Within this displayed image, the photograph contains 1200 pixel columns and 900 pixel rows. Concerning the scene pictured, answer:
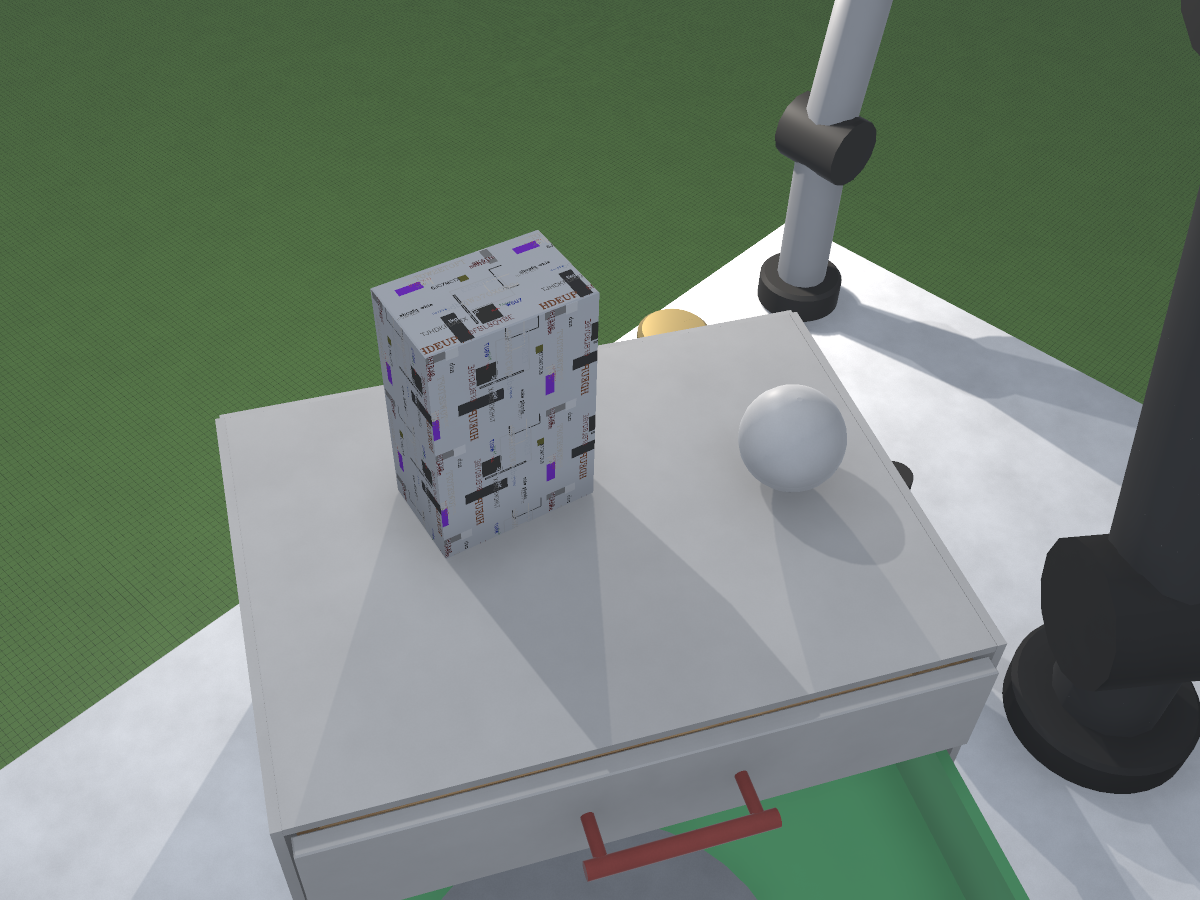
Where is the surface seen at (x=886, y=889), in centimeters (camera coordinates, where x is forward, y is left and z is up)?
(78.6, -18.1, -27.7)

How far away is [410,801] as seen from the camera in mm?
637

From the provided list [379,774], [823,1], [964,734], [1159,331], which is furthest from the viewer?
[823,1]

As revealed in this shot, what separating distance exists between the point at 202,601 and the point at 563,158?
4.411 ft

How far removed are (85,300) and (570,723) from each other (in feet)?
6.687

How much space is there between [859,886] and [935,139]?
7.835 feet

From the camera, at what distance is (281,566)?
734 mm

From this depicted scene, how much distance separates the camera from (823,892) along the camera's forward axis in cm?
78.4

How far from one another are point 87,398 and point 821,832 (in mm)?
1790

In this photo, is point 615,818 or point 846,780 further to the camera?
point 846,780

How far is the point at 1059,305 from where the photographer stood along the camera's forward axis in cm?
246.5

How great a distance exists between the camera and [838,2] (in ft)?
3.635

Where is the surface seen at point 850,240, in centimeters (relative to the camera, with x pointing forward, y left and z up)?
(259.6, -52.2, 43.6)

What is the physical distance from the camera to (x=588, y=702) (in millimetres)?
675

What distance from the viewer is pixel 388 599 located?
72.0cm

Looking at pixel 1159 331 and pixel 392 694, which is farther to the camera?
pixel 1159 331

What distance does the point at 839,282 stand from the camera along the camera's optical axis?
131.1 cm
